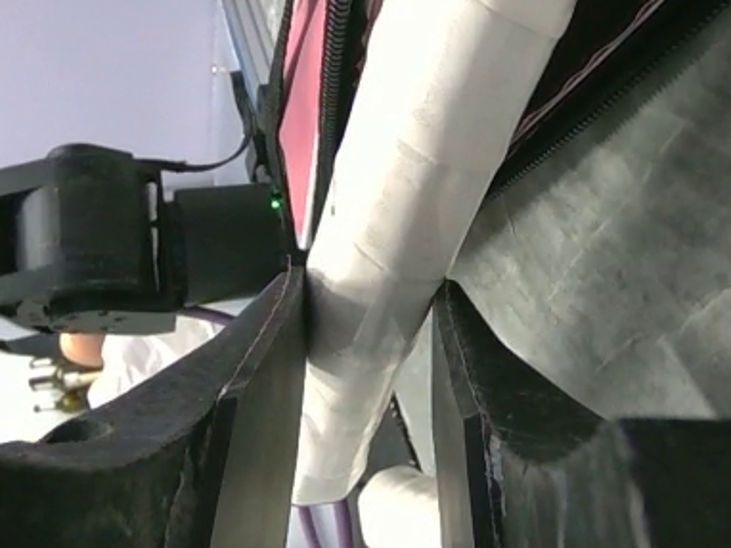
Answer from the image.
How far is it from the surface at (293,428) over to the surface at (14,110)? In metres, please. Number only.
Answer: 0.62
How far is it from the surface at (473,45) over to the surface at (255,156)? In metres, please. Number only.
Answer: 0.38
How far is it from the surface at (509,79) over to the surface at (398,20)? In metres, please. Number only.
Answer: 0.02
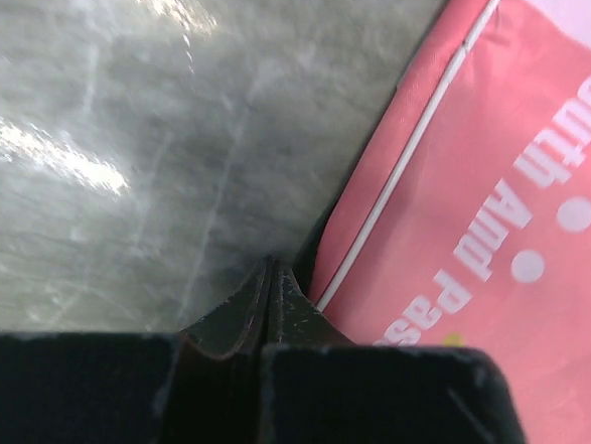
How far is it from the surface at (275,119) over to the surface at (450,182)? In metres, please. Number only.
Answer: 0.07
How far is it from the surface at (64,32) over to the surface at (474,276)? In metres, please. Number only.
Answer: 0.16
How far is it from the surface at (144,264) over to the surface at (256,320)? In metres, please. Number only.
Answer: 0.07
